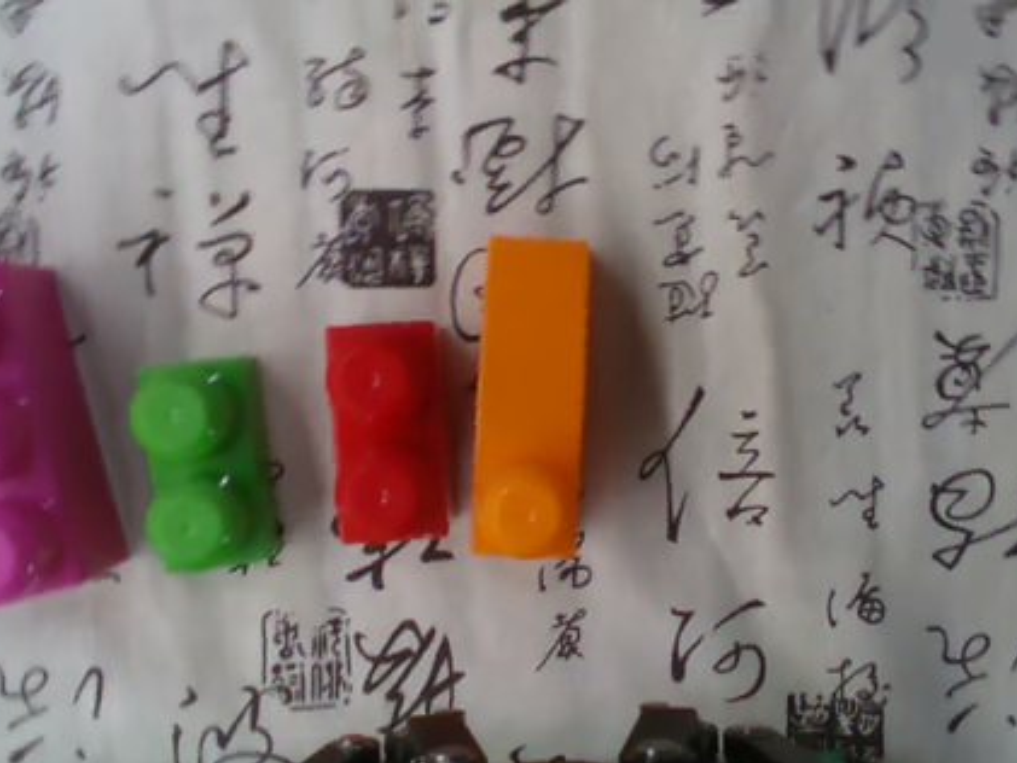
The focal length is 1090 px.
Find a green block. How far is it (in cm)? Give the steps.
Location: (196, 409)
Edges: (190, 362), (217, 565)
Size in the image = sqrt((217 - 190)^2 + (565 - 362)^2) = 205 px
Real size: about 5.9 cm
Distance from the camera = focal length * real size / size in the image = 1090 * 5.9 / 205 = 31.4 cm
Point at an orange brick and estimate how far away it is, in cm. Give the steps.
Location: (530, 411)
Edges: (522, 557), (539, 241)
Size in the image = sqrt((539 - 522)^2 + (557 - 241)^2) = 316 px
Real size: about 9.6 cm
Distance from the camera = focal length * real size / size in the image = 1090 * 9.6 / 316 = 33.1 cm
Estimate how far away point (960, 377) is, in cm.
35.7
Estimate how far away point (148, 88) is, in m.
0.339
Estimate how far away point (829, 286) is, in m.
0.353
